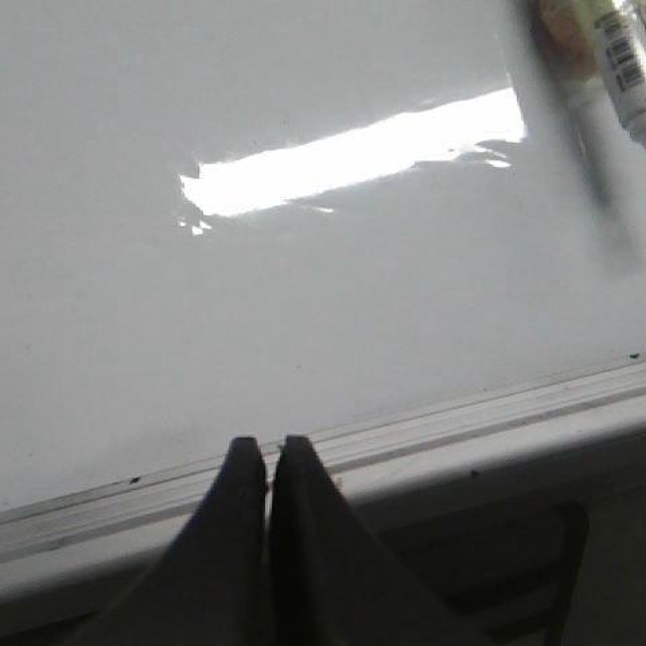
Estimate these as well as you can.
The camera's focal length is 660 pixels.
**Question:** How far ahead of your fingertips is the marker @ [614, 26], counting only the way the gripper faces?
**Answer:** Approximately 10.5 cm

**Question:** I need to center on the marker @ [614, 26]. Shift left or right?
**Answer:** Right

